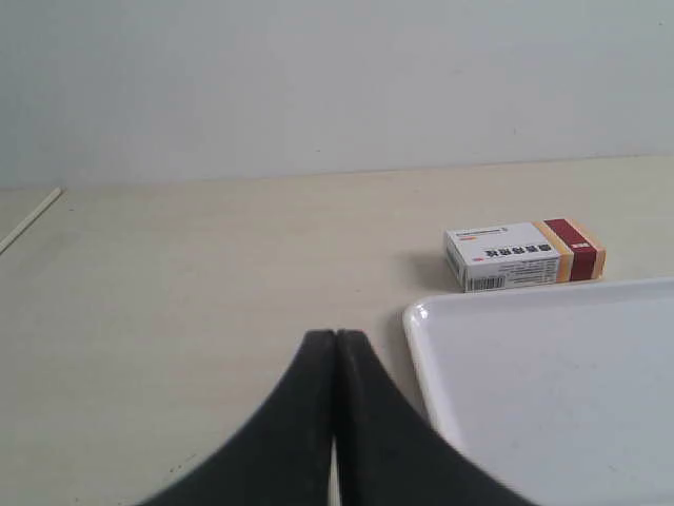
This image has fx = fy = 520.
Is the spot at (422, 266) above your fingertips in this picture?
Yes.

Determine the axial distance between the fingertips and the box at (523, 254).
Looks like 303 mm.

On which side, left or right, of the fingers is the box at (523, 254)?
Right, that's it.

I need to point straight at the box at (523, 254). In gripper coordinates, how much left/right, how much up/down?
You'd move 158 mm to the right and 102 mm down.

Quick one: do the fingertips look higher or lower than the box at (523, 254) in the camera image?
In the camera image, the fingertips appear lower than the box at (523, 254).

